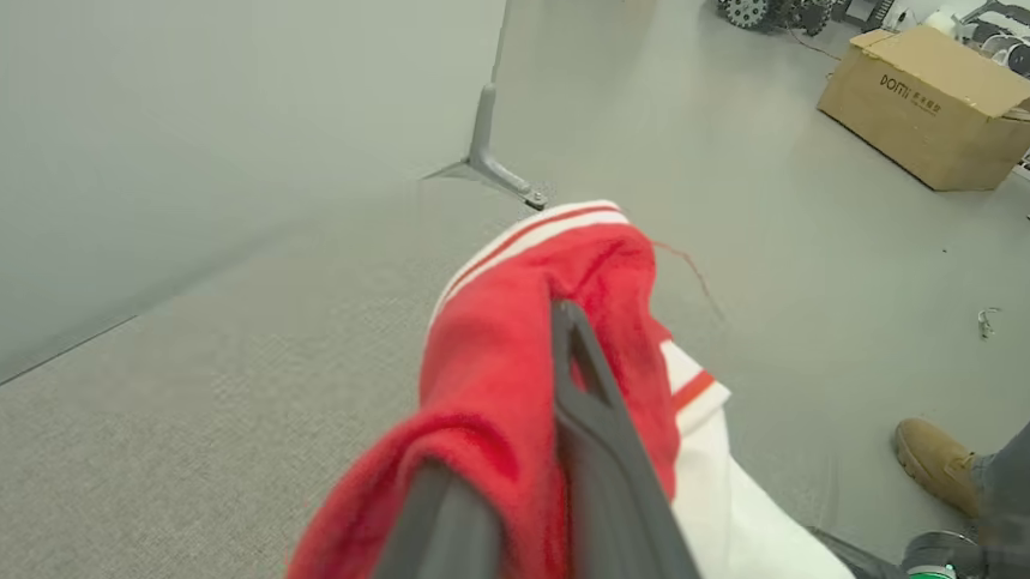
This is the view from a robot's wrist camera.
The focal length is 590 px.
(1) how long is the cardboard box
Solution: 2.3 ft.
